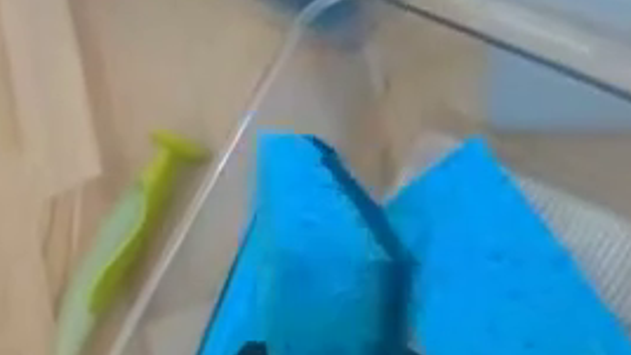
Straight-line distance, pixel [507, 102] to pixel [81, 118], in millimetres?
212 mm
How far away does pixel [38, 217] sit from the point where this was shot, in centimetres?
39.0 cm
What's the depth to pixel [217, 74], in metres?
0.366 m
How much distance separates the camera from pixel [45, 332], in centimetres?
37.3 cm
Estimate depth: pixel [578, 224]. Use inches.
11.5 in
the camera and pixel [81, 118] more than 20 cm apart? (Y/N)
Y
